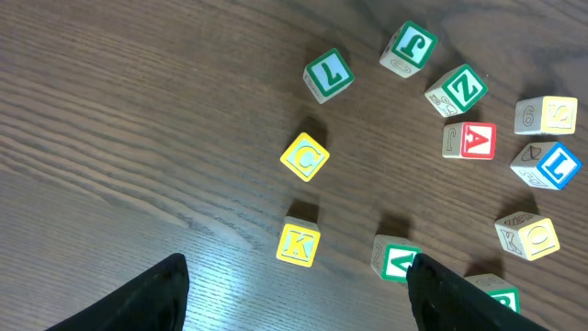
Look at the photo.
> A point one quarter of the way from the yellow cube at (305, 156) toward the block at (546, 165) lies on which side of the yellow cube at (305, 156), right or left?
right
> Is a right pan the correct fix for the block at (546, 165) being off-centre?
yes
